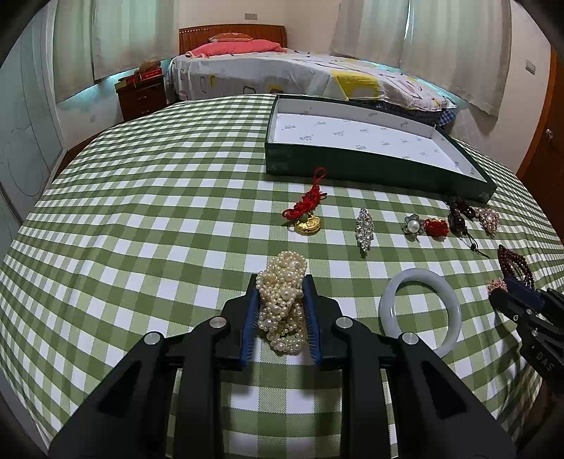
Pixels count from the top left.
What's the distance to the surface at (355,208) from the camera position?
185 mm.
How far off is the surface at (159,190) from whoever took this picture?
191 mm.
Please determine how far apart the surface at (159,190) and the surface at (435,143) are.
474 mm.
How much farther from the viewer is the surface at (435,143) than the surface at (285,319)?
230 mm.
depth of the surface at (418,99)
783 mm.
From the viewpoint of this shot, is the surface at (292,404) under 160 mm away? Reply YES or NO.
YES.
